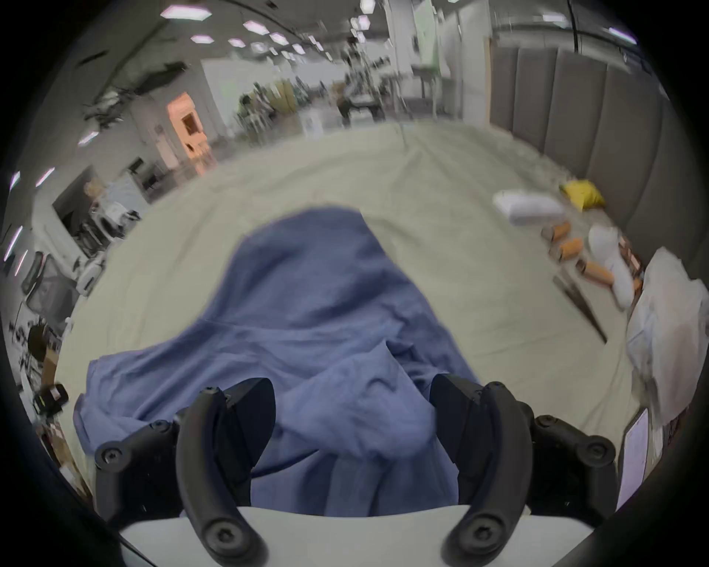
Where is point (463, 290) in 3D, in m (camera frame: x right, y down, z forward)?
(0.107, 0.006, 0.189)

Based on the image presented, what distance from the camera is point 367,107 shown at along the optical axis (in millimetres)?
2538

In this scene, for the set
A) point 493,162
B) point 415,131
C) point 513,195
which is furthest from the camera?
point 415,131

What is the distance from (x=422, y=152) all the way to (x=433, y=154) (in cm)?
2.7

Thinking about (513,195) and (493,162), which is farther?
(493,162)

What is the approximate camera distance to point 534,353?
139 mm

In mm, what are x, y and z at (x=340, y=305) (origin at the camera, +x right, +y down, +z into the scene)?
(-12, 18, 184)

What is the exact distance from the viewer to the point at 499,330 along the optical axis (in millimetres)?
159

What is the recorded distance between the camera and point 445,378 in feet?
0.32

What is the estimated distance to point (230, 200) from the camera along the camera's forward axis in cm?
39.3

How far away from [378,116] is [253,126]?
323.9 cm

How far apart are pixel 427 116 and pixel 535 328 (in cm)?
369.2

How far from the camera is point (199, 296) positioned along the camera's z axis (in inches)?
9.32

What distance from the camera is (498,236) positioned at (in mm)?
221

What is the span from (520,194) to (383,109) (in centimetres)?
379.2

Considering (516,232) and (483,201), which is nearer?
(516,232)

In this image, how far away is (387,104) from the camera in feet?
8.98

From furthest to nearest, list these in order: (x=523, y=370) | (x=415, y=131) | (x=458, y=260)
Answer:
(x=415, y=131)
(x=458, y=260)
(x=523, y=370)

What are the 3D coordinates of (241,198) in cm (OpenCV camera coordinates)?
(-24.4, -18.4, 38.7)

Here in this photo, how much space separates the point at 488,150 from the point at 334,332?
0.55 meters

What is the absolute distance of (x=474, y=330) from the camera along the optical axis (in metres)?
0.16

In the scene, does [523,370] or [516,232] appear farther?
[516,232]
